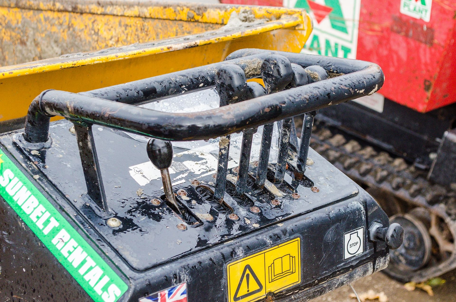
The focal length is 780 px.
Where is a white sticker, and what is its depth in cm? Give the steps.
Location: (178, 168)
Endpoints: (130, 174), (234, 161)
Span in pixels = √((234 - 130)² + (174 - 161)²) = 105 px
Actual span ≈ 17.2 cm
Distance from the camera = focal length · actual span / span in pixels = 780 · 17.2 / 105 = 127.8 cm
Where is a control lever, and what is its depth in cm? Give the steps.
Location: (227, 96)
Endpoints: (219, 202), (233, 64)
Span in pixels = √((233 - 219)² + (202 - 64)²) = 139 px
Actual span ≈ 18.9 cm
Distance from the camera = focal length · actual span / span in pixels = 780 · 18.9 / 139 = 106.1 cm
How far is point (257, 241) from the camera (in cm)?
115.5
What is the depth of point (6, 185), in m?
1.207
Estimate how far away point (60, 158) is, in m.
1.229
